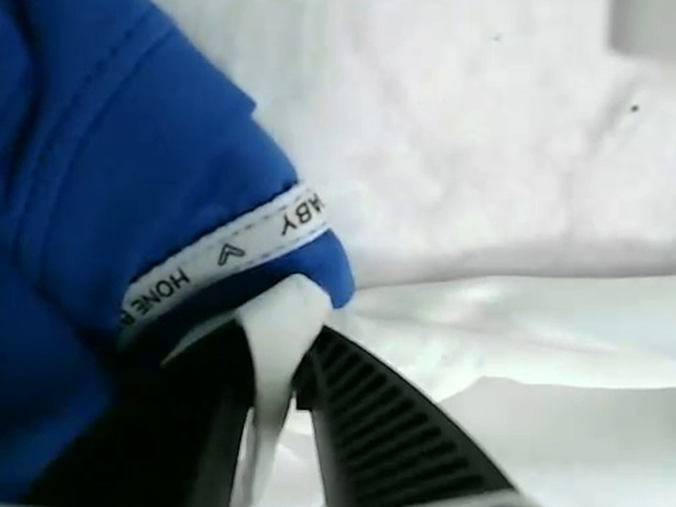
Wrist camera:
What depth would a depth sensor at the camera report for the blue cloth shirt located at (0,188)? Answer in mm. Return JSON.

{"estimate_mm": 95}

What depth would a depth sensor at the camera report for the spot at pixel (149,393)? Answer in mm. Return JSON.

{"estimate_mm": 103}

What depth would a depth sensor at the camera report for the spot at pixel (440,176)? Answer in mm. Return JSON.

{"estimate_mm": 127}

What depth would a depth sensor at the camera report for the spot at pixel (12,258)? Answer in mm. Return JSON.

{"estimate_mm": 100}

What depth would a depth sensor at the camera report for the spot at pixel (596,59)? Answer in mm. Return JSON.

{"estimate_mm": 116}

